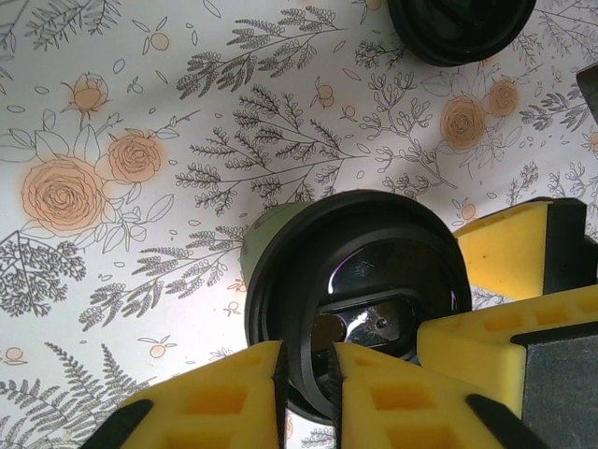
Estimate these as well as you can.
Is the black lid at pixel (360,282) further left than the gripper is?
No.
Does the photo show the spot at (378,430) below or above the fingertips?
Below.
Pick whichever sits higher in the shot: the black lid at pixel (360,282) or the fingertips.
The black lid at pixel (360,282).
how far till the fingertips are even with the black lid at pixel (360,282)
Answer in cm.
3.3 cm.
